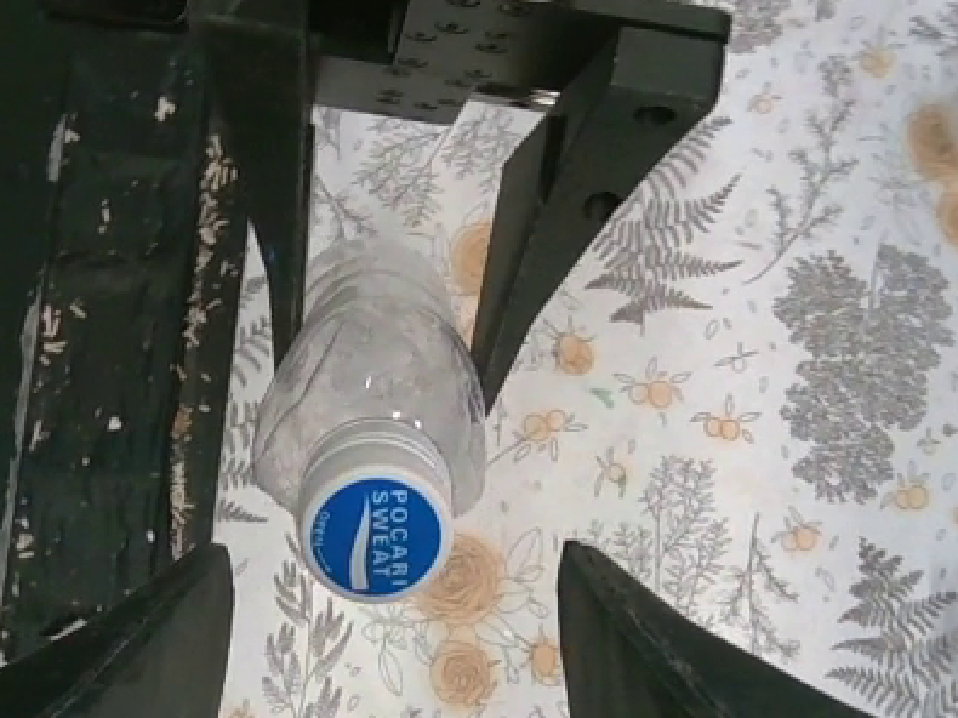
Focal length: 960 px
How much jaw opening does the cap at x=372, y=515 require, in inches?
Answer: 1.1 inches
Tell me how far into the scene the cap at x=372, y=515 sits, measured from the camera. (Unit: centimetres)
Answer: 17.9 centimetres
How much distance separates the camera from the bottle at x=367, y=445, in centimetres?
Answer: 18.8 centimetres
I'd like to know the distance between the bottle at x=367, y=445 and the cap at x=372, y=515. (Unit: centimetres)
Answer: 1.6 centimetres
